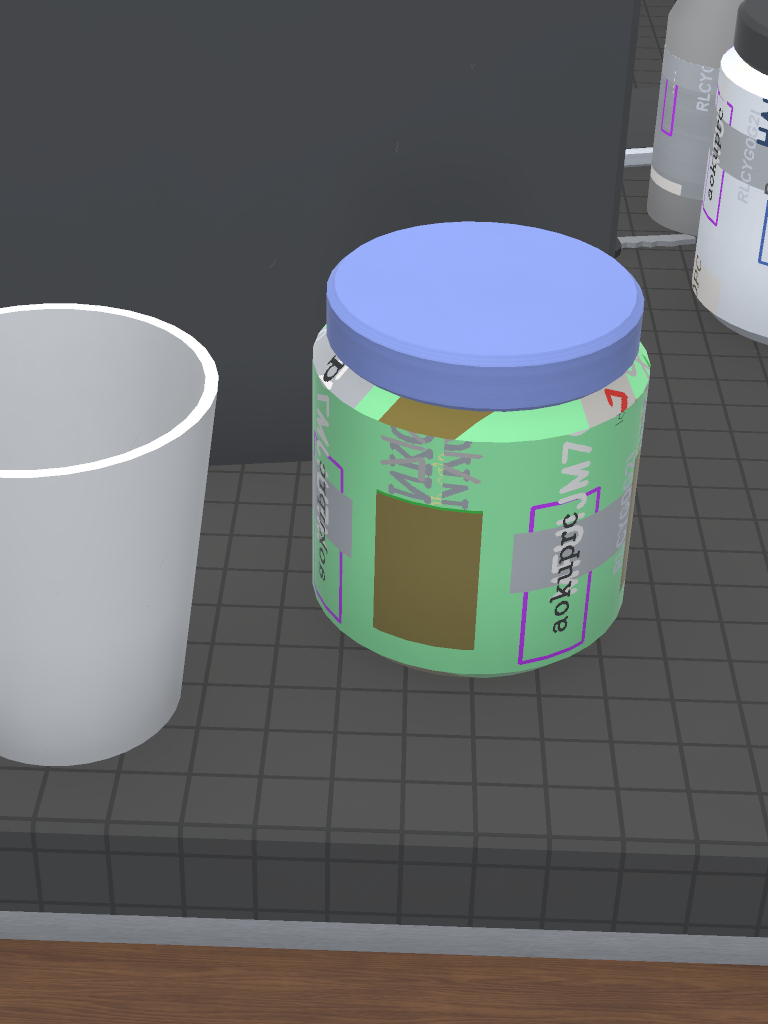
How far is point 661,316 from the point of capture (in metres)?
0.63

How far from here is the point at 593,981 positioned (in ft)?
4.90

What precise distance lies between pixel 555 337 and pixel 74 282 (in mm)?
158

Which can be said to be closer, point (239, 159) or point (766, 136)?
point (239, 159)

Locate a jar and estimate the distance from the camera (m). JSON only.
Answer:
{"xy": [476, 446], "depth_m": 0.409}

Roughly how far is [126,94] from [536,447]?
0.15m

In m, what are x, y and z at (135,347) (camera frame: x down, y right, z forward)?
(-0.040, -0.060, 0.427)

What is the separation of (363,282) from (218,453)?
0.394 ft

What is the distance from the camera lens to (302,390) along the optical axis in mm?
527

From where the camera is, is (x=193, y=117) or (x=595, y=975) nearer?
(x=193, y=117)

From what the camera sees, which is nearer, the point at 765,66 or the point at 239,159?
the point at 239,159

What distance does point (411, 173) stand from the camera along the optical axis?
0.49 meters

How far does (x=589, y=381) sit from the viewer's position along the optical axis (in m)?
0.41

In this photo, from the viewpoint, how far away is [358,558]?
1.447 ft

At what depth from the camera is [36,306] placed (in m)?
0.43

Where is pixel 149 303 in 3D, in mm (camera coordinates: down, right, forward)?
(-60, -67, 505)

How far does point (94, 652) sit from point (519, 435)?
110 mm

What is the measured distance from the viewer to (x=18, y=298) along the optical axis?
49.9 centimetres
